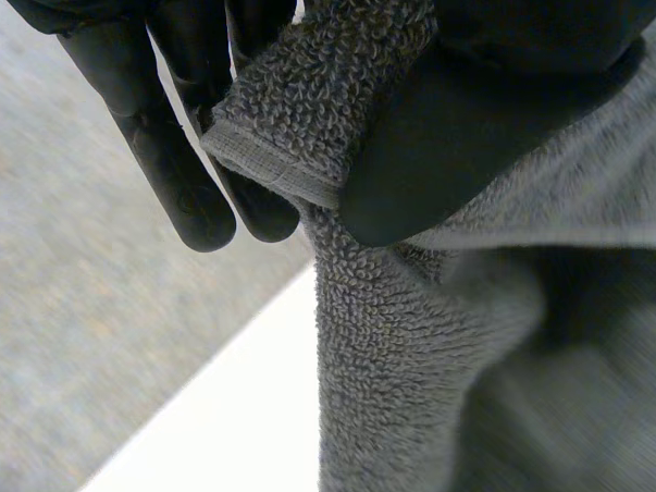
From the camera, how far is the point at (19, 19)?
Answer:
21.1 in
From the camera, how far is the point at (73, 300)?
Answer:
22.9 in
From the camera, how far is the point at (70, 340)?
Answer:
23.0 in
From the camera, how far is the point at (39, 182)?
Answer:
21.9 in
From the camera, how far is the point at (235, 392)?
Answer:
20.6 in
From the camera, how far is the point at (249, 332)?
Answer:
25.6 in
